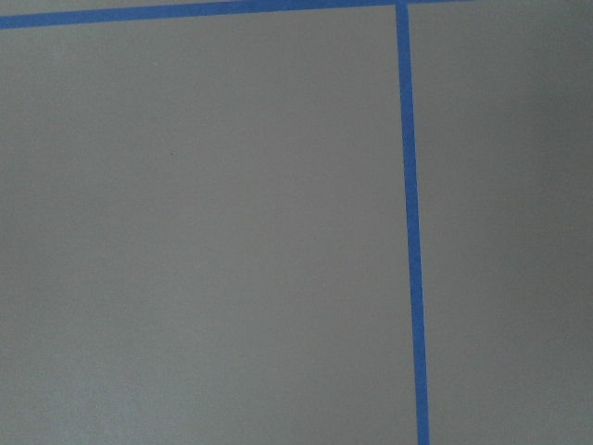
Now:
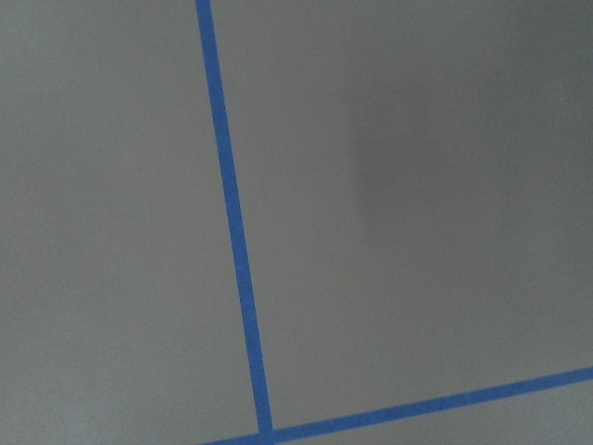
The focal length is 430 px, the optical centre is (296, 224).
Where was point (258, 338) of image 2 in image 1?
[421, 386]
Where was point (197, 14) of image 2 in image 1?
[399, 97]
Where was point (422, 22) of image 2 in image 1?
out of view
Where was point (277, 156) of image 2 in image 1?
[456, 230]
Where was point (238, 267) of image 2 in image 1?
[411, 324]
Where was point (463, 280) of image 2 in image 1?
out of view
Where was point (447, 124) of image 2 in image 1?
out of view
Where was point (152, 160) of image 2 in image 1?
[347, 226]
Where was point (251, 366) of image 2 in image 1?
[413, 408]
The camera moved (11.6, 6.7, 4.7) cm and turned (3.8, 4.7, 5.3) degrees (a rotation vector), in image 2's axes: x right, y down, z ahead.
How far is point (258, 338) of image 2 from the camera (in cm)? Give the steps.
Same point in image 1: (421, 386)
Lens distortion: small
Without the rotation = (421, 386) rotated by (-3.8, -4.7, -5.3) degrees = (402, 405)
Disparity in x = 402 − 258 = 144 px
Pixels from centre = 402 − 296 = 106 px
Depth = (focal length × move right − pixels from centre × move ahead) / disparity = (430 × 11.6 − 106 × 4.7) / 144 = (4988 − 498.2) / 144 = 4489.8 / 144 = 31.2 cm
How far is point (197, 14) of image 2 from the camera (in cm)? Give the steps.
Same point in image 1: (399, 97)
Lens distortion: small
Without the rotation = (399, 97) rotated by (-3.8, -4.7, -5.3) degrees = (351, 122)
Disparity in x = 351 − 197 = 154 px
Pixels from centre = 351 − 296 = 55 px
Depth = (focal length × move right − pixels from centre × move ahead) / disparity = (430 × 11.6 − 55 × 4.7) / 154 = (4988 − 258.5) / 154 = 4729.5 / 154 = 30.7 cm
